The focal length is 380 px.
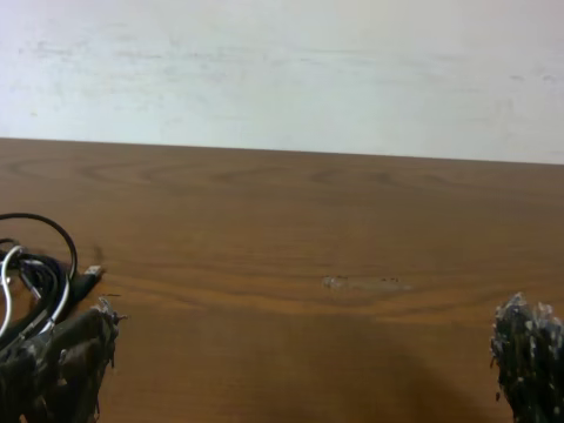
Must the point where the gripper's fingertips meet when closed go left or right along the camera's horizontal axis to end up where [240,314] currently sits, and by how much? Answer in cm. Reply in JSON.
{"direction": "left", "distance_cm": 3.8}

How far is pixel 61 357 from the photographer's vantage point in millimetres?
76

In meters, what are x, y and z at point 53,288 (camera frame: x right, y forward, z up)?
(-0.191, 0.325, -0.064)

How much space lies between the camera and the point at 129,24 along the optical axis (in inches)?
21.26

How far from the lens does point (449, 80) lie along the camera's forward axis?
20.98 inches

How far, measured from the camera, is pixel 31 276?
33.7 centimetres

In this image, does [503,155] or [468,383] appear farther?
[503,155]

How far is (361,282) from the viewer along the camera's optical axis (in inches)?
13.91

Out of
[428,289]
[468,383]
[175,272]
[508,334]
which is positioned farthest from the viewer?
[175,272]

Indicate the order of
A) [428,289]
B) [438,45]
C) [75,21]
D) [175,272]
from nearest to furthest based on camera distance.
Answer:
[428,289], [175,272], [438,45], [75,21]

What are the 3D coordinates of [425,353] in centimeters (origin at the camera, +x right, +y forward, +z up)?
(11.0, 28.7, -10.8)

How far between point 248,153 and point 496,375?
449 millimetres

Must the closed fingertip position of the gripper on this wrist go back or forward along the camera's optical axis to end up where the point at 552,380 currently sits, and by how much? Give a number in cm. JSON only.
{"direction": "back", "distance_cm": 2.2}

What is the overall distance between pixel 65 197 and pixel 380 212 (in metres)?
0.392

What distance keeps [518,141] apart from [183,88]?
0.517m

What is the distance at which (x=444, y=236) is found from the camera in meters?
0.415

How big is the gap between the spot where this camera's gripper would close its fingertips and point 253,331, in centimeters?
22.2

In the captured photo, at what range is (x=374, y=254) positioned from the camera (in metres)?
0.389

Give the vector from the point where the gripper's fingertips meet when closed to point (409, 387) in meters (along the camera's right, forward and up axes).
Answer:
(0.086, 0.168, -0.089)

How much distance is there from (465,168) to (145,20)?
511mm

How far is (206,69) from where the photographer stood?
561 mm

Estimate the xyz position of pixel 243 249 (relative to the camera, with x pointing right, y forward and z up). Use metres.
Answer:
(-0.039, 0.396, -0.039)

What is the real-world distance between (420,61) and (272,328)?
0.425m

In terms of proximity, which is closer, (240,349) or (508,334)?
(508,334)

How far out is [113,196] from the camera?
490 millimetres

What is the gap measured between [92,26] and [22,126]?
22.2 cm

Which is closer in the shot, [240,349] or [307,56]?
[240,349]
